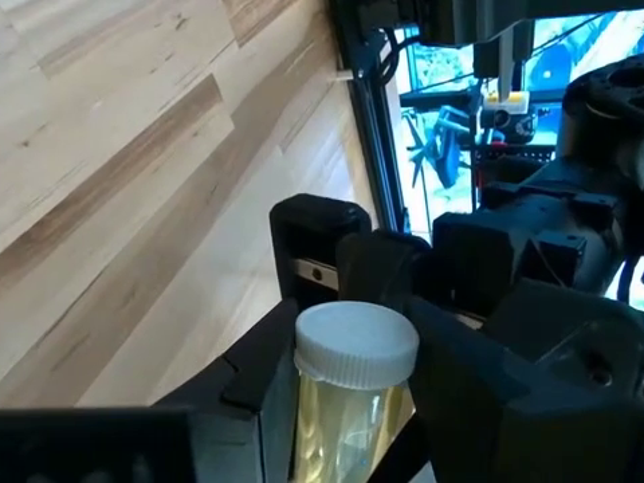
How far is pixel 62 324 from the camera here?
217 millimetres

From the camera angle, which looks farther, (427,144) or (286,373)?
(427,144)

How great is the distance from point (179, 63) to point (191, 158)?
0.060 metres

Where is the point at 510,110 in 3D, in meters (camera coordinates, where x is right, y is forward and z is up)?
(0.956, 2.222, 0.664)

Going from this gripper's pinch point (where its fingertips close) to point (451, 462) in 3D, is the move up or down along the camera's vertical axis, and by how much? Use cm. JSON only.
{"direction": "down", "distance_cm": 2.0}

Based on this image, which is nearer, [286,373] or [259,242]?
[286,373]

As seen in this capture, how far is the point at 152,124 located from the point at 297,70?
0.193 meters

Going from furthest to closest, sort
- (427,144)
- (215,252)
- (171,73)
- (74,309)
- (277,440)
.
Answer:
(427,144), (215,252), (171,73), (74,309), (277,440)

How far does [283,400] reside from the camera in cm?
7.7

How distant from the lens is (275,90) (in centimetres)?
37.9

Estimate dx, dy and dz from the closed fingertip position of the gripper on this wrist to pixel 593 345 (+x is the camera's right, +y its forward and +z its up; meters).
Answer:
(0.068, 0.014, -0.011)

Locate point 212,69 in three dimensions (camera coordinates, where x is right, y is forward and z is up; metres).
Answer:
(-0.077, 0.304, 0.121)

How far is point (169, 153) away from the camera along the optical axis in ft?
0.898

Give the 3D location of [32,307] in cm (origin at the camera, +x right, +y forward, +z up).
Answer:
(-13.8, 20.4, -3.2)

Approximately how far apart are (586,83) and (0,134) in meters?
0.300

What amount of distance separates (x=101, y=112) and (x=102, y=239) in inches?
2.69

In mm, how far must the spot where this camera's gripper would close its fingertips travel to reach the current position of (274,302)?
302

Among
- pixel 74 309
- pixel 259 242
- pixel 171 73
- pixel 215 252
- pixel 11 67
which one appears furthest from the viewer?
pixel 259 242

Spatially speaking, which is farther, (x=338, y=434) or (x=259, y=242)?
(x=259, y=242)

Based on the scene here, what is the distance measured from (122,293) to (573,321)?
0.226 meters

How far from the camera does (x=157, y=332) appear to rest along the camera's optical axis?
0.277 m

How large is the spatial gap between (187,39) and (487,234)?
0.746 ft

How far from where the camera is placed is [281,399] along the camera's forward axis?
0.075 meters

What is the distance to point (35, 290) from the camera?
204mm

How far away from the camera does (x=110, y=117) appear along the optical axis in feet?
0.767

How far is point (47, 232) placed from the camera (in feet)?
0.680

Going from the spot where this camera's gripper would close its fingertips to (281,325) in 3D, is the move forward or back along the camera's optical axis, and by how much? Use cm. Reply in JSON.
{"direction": "back", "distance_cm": 2.1}
